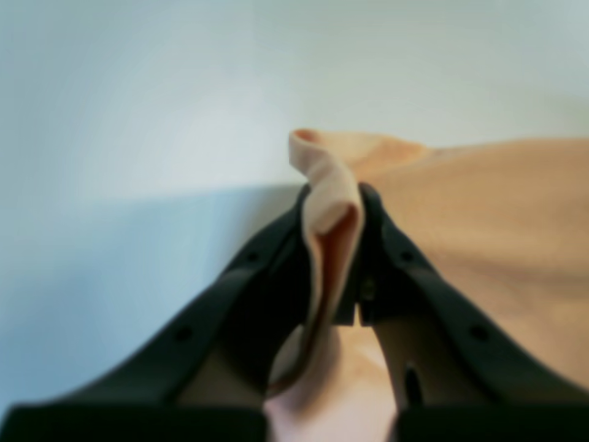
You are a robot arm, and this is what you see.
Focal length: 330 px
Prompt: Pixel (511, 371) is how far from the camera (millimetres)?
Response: Approximately 50 mm.

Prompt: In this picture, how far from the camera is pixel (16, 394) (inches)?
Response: 6.7 in from the camera.

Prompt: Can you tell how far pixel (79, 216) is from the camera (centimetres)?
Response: Roughly 19.2 cm from the viewpoint.

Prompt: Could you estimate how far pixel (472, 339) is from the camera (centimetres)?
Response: 5.7 cm.

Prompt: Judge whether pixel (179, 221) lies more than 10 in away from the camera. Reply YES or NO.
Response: NO.

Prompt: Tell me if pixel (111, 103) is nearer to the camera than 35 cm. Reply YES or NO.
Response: YES.

